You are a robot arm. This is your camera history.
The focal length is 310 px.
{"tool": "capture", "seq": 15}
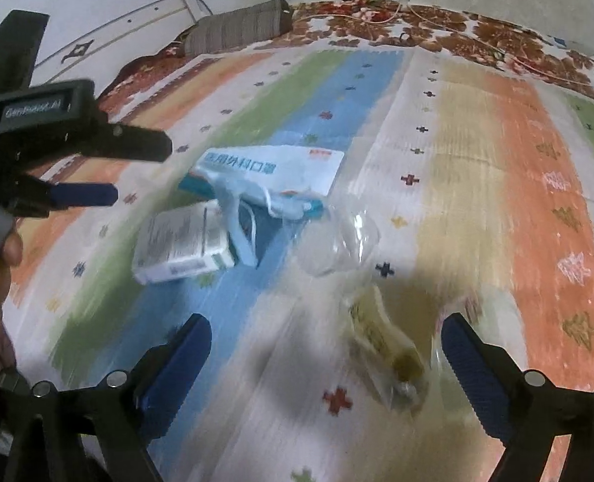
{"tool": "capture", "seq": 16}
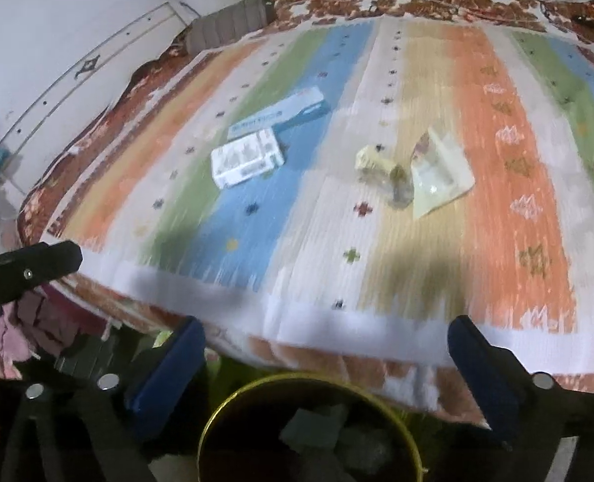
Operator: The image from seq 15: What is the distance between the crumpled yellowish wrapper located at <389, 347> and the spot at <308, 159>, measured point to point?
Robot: 23.3 cm
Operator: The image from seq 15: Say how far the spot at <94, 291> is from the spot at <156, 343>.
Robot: 11.8 cm
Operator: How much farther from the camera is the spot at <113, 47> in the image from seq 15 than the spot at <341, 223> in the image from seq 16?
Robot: 50.3 cm
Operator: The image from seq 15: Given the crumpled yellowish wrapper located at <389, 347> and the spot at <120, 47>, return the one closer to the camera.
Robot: The crumpled yellowish wrapper located at <389, 347>
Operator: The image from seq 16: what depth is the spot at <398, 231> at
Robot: 30.0 cm
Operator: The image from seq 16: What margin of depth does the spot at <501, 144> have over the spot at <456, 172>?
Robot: 6.3 cm
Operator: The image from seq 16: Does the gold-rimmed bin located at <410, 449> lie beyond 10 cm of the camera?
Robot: Yes
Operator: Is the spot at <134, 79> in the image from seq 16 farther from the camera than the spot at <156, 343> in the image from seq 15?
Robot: Yes
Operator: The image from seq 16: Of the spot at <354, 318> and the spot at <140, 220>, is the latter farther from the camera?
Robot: Yes
